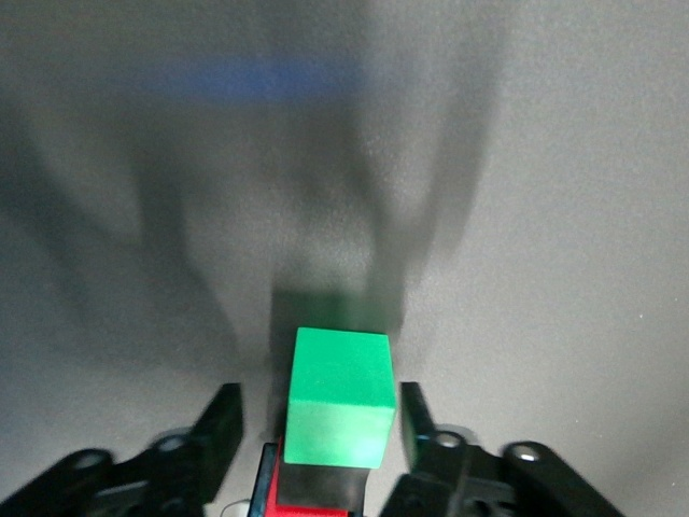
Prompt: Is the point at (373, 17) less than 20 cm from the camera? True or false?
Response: true

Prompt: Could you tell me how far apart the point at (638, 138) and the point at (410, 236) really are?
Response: approximately 7.2 cm

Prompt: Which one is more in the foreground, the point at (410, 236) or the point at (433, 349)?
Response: the point at (410, 236)

